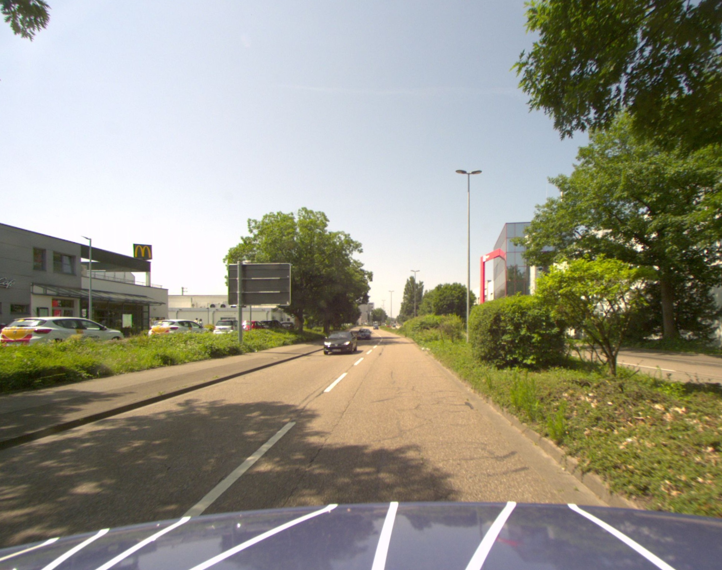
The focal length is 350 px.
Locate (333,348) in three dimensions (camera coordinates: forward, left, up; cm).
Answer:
(1966, 147, -366)

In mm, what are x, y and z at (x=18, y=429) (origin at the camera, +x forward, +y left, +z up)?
(5935, 5492, -2368)

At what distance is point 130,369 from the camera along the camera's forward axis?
11.5 m

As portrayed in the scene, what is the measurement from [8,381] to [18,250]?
25057 millimetres

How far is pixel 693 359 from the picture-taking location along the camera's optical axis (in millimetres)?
15286

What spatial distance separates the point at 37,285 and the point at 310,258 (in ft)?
64.7

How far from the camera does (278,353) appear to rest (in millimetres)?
20779

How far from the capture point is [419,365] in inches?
535

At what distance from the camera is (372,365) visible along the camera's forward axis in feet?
47.6

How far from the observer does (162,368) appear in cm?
1284

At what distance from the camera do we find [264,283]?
66.1 ft

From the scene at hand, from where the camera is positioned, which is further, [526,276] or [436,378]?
[526,276]

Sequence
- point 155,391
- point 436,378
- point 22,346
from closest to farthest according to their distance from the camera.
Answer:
point 155,391, point 436,378, point 22,346

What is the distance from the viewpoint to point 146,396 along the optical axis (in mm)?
8498

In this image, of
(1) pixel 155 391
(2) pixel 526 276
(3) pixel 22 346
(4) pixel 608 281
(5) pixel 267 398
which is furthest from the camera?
(2) pixel 526 276

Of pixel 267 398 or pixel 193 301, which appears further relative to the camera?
pixel 193 301

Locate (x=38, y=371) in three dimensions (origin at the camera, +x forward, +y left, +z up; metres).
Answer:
(8.83, 7.57, -2.11)

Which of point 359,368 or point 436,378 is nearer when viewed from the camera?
point 436,378

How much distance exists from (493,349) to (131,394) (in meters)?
9.16

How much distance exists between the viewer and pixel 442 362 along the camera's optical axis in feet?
42.1

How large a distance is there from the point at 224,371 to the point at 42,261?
2545cm

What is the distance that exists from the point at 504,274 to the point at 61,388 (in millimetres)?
54823

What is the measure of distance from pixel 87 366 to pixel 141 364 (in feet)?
6.80
